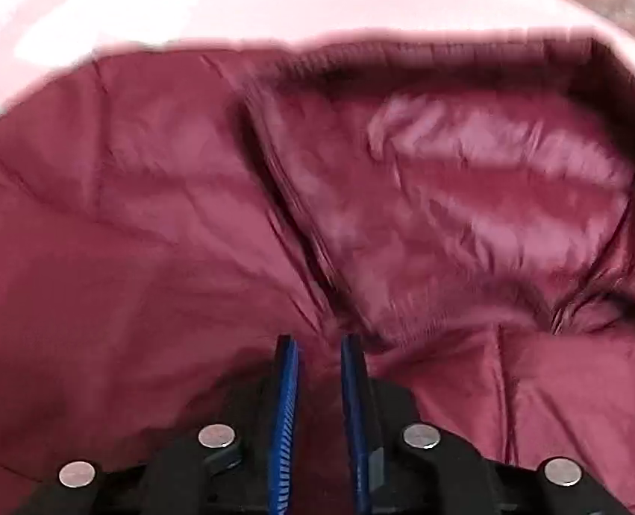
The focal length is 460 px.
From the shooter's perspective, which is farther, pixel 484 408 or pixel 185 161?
pixel 185 161

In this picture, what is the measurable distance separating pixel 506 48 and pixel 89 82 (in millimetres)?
175

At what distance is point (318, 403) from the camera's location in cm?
11.9

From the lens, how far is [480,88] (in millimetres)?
202

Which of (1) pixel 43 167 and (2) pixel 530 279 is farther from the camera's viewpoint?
(2) pixel 530 279

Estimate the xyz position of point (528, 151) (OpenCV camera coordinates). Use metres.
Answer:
(0.100, -0.049, 0.197)

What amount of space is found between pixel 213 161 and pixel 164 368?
78 mm

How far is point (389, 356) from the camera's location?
143mm

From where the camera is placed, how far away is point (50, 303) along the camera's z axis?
118 mm

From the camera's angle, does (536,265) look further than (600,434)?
Yes

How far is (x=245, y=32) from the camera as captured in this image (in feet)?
0.716

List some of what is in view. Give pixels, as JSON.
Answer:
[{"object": "maroon jacket", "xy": [109, 282]}]

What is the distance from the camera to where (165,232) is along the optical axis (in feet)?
0.475

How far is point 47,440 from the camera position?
3.87 inches

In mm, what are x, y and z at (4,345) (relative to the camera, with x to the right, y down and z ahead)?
(-89, 27, 108)

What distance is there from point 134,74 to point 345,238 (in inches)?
4.27

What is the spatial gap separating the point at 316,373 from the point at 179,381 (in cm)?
3.8

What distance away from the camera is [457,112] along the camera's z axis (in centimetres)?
19.6
